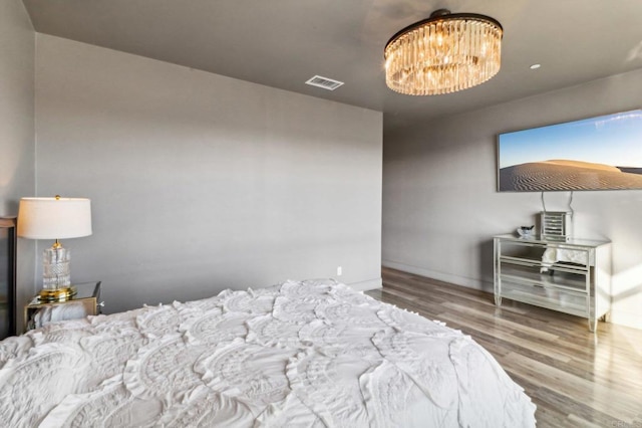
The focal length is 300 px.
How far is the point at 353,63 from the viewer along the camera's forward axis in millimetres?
2889

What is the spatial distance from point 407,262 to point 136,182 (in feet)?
14.4

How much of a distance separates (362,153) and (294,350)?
3.44 metres

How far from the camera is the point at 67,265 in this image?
6.88 feet

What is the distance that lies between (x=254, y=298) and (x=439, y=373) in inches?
47.8

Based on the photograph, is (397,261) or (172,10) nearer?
(172,10)

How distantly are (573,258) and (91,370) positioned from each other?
404 cm

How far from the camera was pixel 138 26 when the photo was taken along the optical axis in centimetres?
230

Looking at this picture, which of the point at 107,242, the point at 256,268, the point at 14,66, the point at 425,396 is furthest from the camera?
the point at 256,268

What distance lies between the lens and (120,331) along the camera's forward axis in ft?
4.72

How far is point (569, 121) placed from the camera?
3.46 meters

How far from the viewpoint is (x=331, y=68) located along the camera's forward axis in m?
3.00

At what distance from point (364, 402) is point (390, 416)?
86mm

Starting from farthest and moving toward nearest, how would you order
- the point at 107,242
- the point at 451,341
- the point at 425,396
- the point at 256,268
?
the point at 256,268 → the point at 107,242 → the point at 451,341 → the point at 425,396

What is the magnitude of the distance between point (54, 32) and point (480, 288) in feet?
17.9

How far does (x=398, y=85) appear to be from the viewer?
7.16 feet

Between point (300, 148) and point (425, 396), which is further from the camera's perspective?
point (300, 148)

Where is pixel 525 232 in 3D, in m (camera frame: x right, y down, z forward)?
(2.52, 0.23, 3.67)

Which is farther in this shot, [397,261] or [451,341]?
[397,261]

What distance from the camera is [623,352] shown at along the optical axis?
254cm

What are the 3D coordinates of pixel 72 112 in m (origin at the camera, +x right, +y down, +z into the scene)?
(-2.07, -0.85, 2.49)

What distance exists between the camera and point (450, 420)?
1.02 metres

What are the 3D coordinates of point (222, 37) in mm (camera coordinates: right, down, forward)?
(-813, -1449, 2453)
